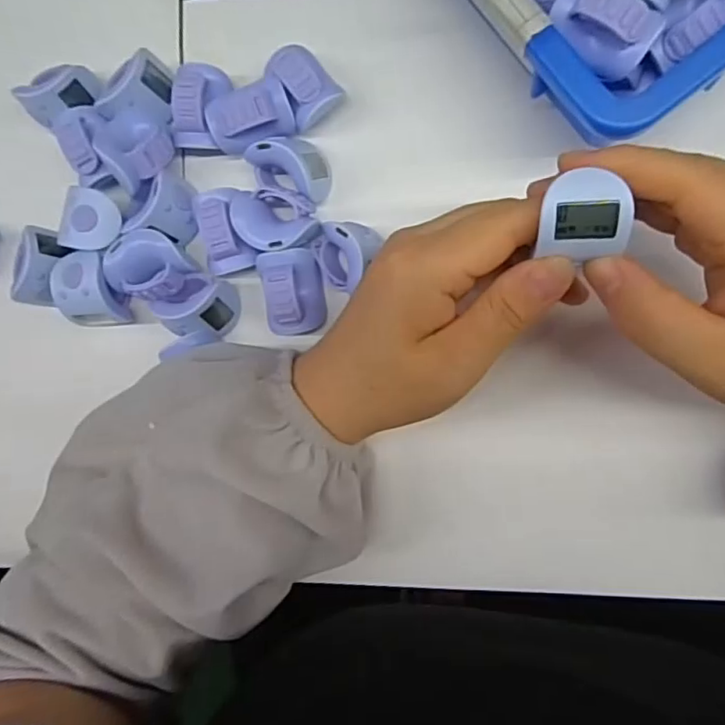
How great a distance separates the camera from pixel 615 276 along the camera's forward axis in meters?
0.20

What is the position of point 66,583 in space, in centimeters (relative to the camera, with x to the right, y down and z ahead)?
(-12.1, 9.0, 24.5)

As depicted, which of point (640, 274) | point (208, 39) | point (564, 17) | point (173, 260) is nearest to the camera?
point (640, 274)

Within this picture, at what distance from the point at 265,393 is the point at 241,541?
6.0cm

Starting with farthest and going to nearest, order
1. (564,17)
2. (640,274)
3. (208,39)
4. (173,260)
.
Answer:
(208,39) > (173,260) > (564,17) > (640,274)

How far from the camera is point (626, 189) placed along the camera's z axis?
188 millimetres

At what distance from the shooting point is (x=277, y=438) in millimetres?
231

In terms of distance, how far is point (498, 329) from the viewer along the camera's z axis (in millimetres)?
210

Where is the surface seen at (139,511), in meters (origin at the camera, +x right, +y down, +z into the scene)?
(-0.094, 0.063, 0.251)

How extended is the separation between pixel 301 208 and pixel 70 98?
139mm

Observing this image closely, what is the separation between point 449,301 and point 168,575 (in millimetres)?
158

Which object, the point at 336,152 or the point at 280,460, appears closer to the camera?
the point at 280,460

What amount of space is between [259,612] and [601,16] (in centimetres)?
29.0

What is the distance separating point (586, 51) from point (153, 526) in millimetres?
264

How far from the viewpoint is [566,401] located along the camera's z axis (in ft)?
0.96

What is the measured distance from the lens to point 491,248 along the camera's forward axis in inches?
8.10

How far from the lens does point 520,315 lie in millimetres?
208

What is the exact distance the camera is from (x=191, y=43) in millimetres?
314

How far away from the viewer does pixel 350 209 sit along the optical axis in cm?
31.3

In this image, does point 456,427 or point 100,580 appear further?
point 456,427

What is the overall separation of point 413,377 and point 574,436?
12.9 centimetres

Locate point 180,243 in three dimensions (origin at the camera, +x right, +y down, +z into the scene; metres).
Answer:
(-0.095, -0.063, 0.302)

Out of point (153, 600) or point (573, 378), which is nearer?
point (153, 600)
